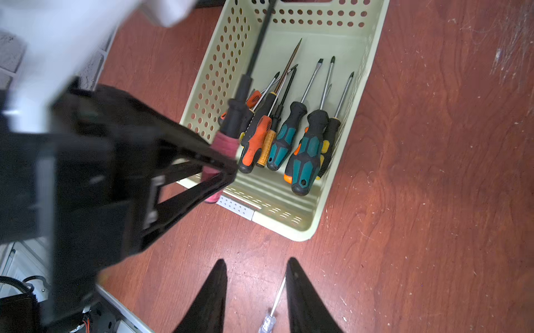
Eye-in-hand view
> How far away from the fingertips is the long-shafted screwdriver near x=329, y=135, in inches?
8.1
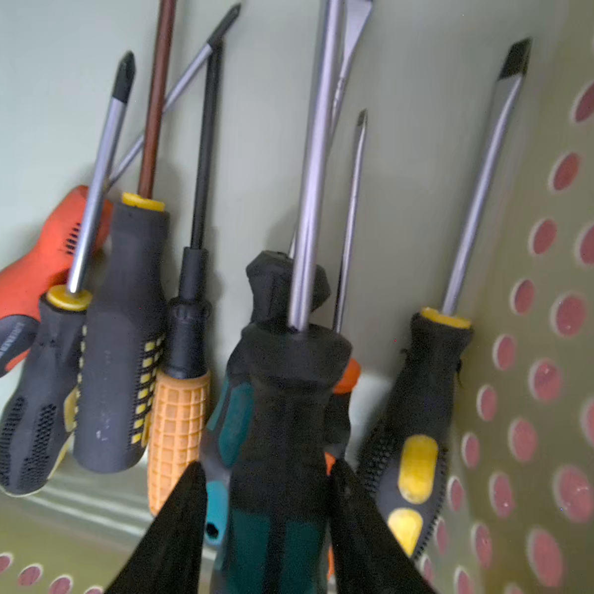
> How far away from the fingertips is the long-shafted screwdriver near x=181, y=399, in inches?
1.7
